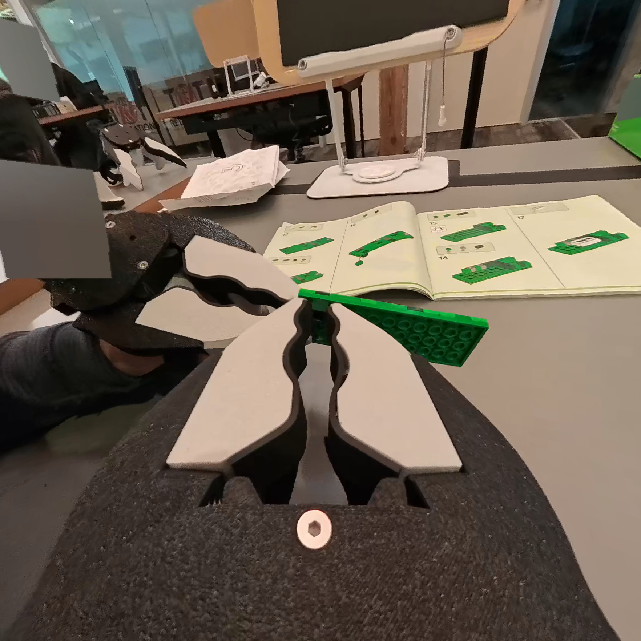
Say the depth of pixel (55,370). Use a full sentence.
The depth of pixel (55,370) is 19 centimetres.

Work out whether pixel (327,1) or pixel (168,61) is the more distant one. Use a full sentence.
Measured from the camera, the farther of pixel (327,1) and pixel (168,61) is pixel (168,61).

Find the distance between pixel (311,86) and the camera. Use a full sentence.
The camera sees pixel (311,86) at a depth of 147 centimetres.

Work out how much farther pixel (113,376) lies from the camera than pixel (380,363) does. Use a full sentence.
Pixel (113,376) is farther from the camera than pixel (380,363) by 11 centimetres.

Let me know the depth of pixel (207,19). Use a full sentence.
Pixel (207,19) is at a depth of 153 centimetres.

